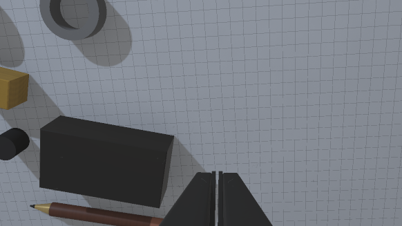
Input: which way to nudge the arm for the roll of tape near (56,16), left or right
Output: In the photo, the roll of tape near (56,16) is found to the left of the gripper.
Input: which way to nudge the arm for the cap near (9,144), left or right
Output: In the photo, the cap near (9,144) is found to the left of the gripper.
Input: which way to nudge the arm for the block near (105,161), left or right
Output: In the photo, the block near (105,161) is found to the left of the gripper.
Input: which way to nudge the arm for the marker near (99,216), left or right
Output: In the photo, the marker near (99,216) is found to the left of the gripper.
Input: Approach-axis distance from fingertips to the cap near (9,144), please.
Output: Along the tool axis, the cap near (9,144) sits beyond the tool tip by 18.8 centimeters.
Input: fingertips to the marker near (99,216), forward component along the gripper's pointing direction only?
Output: The forward offset of the marker near (99,216) from the gripper's fingertips along the tool axis is 19.5 centimeters.
